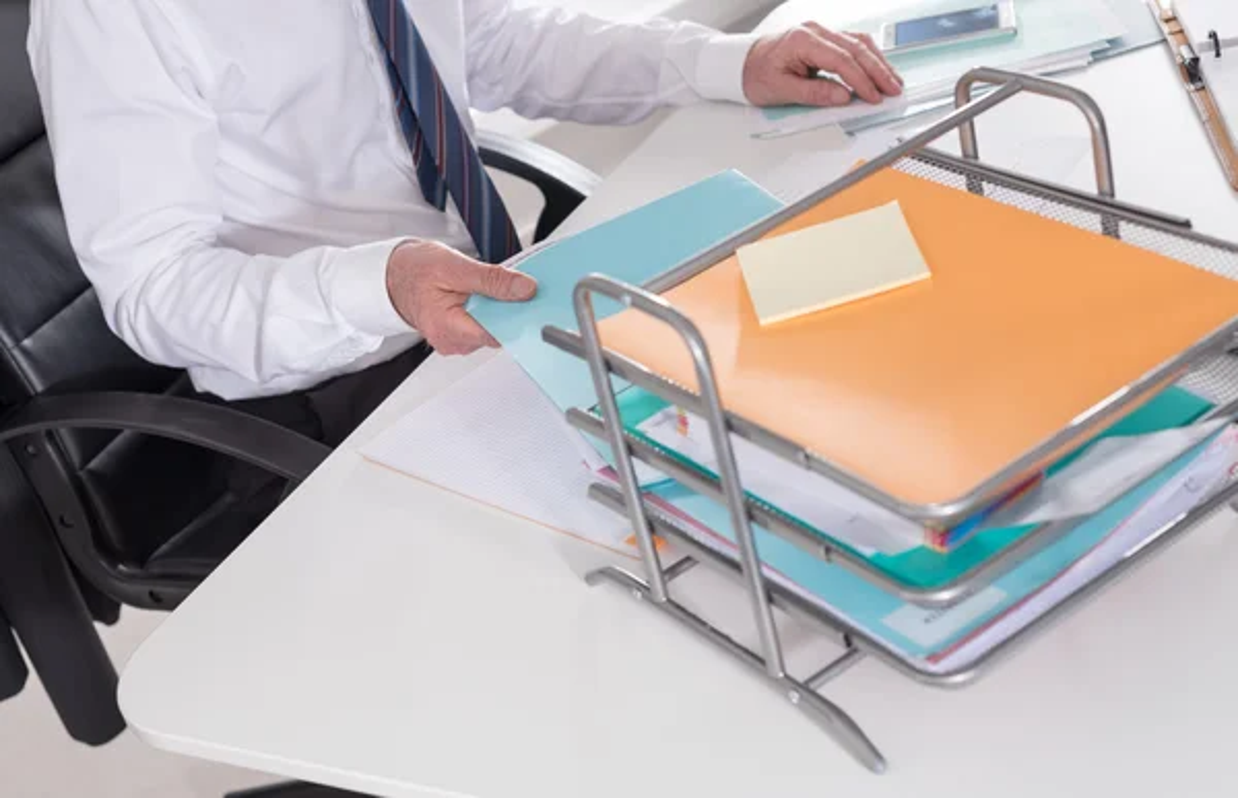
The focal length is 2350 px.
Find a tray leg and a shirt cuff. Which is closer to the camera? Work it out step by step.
Tray leg: at (758, 667), depth ≈ 132.9 cm
Shirt cuff: at (368, 289), depth ≈ 171.1 cm
Compare the depths: 132.9 < 171.1
Closer: tray leg
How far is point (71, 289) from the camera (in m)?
1.944
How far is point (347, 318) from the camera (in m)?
1.740
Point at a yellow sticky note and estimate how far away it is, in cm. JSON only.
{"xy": [832, 264], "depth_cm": 141.2}
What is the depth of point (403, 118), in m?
1.999
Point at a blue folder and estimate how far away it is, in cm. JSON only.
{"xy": [613, 258], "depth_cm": 157.7}
